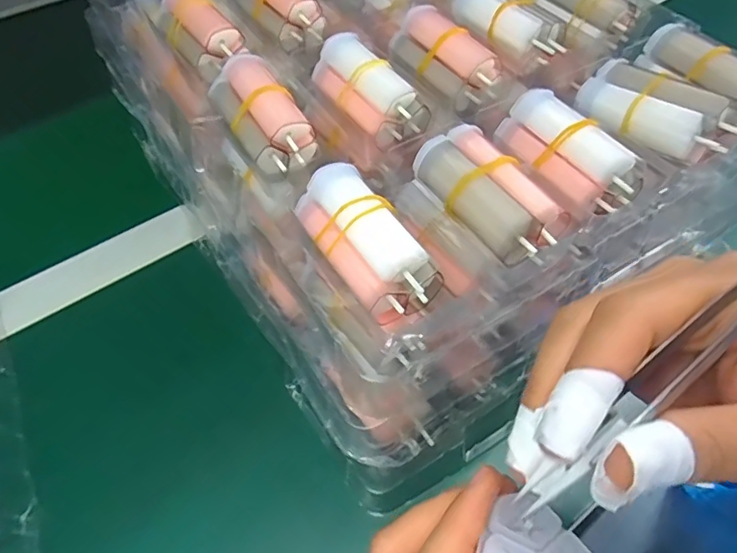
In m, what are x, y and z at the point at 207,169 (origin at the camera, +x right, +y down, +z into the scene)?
(-0.080, -0.053, 0.263)

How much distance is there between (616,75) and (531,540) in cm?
21.7

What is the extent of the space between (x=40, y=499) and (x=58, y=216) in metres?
0.307

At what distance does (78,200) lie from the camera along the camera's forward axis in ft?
1.675

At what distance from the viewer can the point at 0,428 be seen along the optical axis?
11.73 inches

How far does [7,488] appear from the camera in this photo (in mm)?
277

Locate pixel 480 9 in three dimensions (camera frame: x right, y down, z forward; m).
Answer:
(0.066, -0.157, 0.312)

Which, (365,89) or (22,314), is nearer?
(365,89)

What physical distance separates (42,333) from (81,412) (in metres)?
0.062

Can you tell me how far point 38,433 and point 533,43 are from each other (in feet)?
1.172

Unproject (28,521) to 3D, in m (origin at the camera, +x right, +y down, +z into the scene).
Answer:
(-0.172, 0.125, 0.270)

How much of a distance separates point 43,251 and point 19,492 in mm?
282

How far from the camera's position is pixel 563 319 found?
16.8 cm

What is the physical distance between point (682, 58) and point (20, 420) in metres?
0.411

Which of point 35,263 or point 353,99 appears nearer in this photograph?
point 353,99

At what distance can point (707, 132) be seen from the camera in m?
0.239

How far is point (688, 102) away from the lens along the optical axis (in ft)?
0.784

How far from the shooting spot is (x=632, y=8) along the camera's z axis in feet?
1.020

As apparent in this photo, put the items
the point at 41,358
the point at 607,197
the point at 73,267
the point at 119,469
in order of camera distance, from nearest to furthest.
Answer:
the point at 607,197
the point at 119,469
the point at 41,358
the point at 73,267

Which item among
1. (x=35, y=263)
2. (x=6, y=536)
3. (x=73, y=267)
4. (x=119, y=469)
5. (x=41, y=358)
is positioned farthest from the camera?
(x=35, y=263)

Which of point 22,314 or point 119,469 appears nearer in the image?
point 119,469

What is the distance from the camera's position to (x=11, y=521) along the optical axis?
0.877 feet

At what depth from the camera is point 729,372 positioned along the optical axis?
0.158 m
